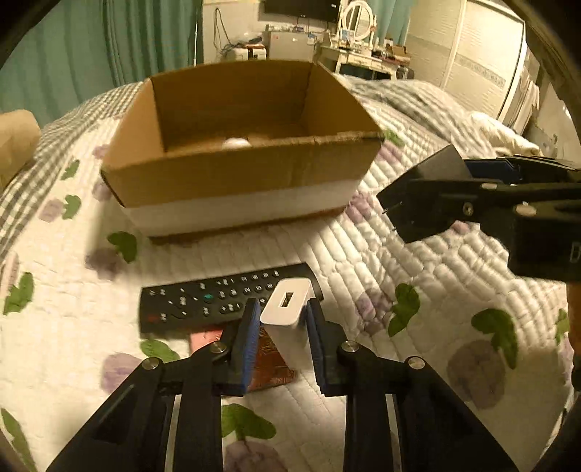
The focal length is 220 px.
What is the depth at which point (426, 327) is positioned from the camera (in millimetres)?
131

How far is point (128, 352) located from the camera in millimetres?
123

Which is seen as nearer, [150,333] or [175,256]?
[150,333]

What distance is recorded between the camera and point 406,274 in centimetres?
17.4

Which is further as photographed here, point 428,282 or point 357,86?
point 357,86

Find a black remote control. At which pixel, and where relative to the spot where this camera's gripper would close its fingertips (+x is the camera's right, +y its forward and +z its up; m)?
[203, 301], offset (-0.058, 0.028, -0.005)

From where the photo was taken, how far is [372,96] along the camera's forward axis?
32.3cm

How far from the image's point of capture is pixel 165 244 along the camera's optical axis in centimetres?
19.9

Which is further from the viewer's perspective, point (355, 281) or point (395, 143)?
point (395, 143)

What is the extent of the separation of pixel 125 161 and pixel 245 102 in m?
0.19

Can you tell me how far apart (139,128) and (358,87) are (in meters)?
0.43

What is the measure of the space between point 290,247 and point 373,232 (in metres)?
0.09

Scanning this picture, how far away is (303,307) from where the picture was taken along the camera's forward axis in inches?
4.66

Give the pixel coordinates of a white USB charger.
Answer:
[287,305]

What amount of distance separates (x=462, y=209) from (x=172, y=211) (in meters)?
0.19

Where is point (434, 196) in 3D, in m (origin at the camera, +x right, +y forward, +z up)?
(0.071, 0.084, 0.024)

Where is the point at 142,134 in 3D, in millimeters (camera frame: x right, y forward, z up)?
(-146, 180, 120)

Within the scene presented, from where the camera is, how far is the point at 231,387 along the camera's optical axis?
0.205 feet

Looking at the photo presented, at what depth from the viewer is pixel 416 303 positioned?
15.2 centimetres
